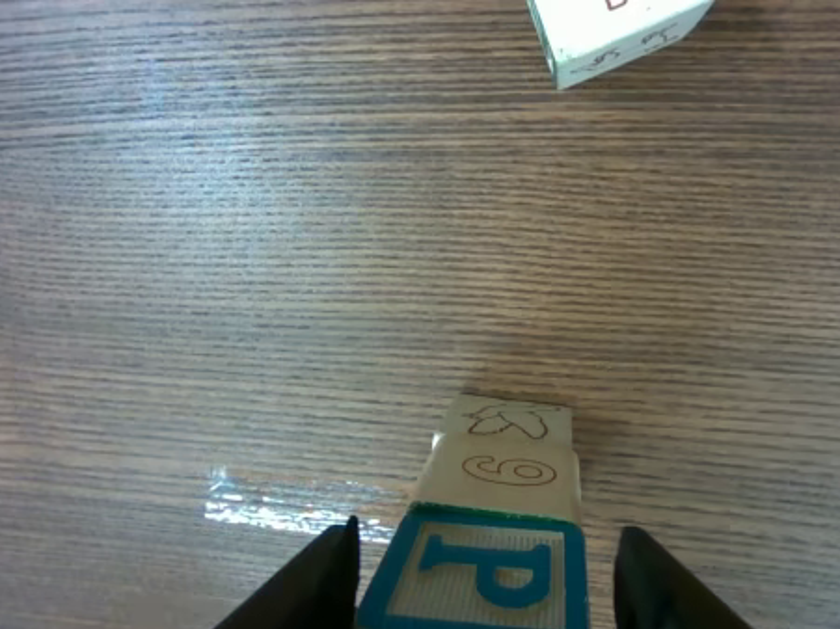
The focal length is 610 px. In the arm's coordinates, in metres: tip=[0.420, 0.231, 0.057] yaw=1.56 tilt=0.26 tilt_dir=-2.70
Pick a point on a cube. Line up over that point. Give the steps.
Cube: at (474, 605)
Spot straight below the gripper: (484, 554)
Offset right in the image ~ 0.000 m
Offset up in the image ~ 0.001 m
Image right, in the arm's axes = (cos(yaw), sin(yaw)) = (cos(1.56), sin(1.56)) = (0.011, 1.000)
Image up, in the arm's axes = (-sin(yaw), cos(yaw)) = (-1.000, 0.011)
Move = offset right * image right + offset up * image up = 0.000 * (0.011, 1.000) + 0.001 * (-1.000, 0.011) = (-0.001, 0.000) m
New position = tip + move = (0.420, 0.231) + (-0.001, 0.000) = (0.419, 0.231) m
Distance to move = sqrt((-0.001)**2 + 0.000**2) = 0.001 m
Already lined up (within 0.02 m)? 0.001 < 0.02, so yes
